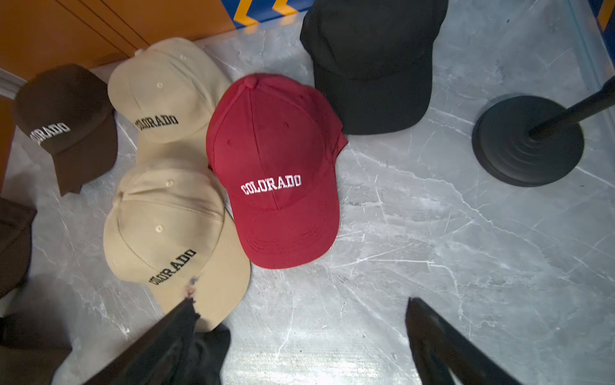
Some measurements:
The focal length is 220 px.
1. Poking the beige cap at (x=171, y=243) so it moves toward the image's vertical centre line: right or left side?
left
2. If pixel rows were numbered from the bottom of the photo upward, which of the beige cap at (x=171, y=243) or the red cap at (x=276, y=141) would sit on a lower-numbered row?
the beige cap
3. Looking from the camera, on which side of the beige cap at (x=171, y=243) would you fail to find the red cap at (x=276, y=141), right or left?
left
